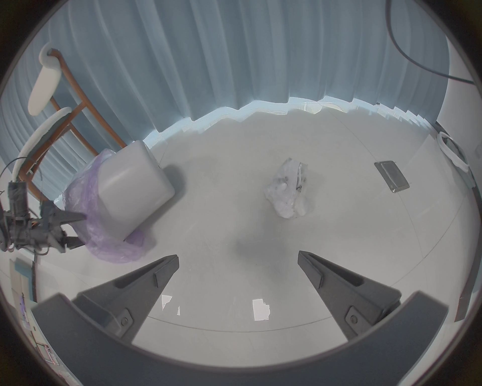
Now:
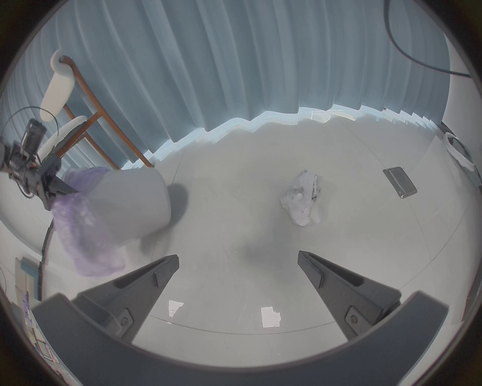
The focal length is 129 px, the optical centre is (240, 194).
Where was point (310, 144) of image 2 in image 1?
[299, 134]
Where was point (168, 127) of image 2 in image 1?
[153, 117]
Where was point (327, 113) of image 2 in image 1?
[318, 104]
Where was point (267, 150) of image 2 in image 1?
[254, 140]
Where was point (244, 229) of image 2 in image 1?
[227, 221]
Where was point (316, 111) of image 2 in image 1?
[307, 102]
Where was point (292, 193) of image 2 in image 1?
[276, 183]
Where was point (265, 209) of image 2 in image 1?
[250, 200]
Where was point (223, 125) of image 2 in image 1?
[210, 114]
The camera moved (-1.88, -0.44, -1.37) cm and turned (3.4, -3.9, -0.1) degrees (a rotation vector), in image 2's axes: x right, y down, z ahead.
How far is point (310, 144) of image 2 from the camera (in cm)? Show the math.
Same point in image 1: (299, 134)
Lens distortion: too large to triangulate
Depth ≈ 43.2 cm
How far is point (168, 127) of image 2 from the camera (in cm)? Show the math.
Same point in image 1: (153, 117)
Lens distortion: too large to triangulate
Depth ≈ 56.2 cm
